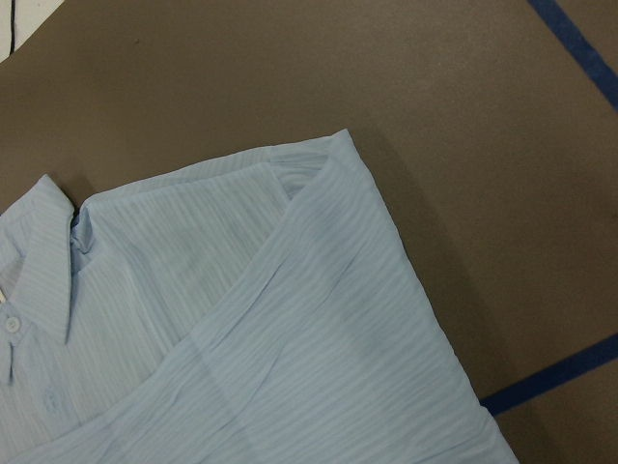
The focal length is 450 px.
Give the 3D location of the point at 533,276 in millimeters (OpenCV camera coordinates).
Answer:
(113, 24, 227)

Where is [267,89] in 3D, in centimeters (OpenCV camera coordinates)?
(-2.7, -9.1, 28.8)

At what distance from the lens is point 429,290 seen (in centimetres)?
24.4

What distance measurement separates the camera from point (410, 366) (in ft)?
0.759

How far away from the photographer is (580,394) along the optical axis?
216 mm

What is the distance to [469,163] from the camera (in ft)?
0.792

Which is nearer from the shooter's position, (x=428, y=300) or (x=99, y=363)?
(x=428, y=300)

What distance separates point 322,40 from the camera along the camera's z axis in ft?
0.908

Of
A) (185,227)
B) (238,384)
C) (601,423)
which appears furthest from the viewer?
(185,227)

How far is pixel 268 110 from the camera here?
0.287m

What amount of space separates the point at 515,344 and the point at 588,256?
0.056 metres

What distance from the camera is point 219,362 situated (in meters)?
0.284

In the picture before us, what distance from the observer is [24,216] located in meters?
0.353

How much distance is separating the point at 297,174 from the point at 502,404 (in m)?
0.168

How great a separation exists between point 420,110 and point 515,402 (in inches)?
6.39

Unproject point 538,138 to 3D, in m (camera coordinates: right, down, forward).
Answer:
(0.118, -0.047, 0.231)

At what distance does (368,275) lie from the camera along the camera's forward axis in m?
0.245

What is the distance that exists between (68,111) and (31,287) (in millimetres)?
139

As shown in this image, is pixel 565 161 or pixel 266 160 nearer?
pixel 565 161

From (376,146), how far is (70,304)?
0.822 ft

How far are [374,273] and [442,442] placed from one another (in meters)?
0.090

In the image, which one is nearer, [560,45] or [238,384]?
[560,45]

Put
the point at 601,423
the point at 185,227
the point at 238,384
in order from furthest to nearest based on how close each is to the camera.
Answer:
the point at 185,227, the point at 238,384, the point at 601,423
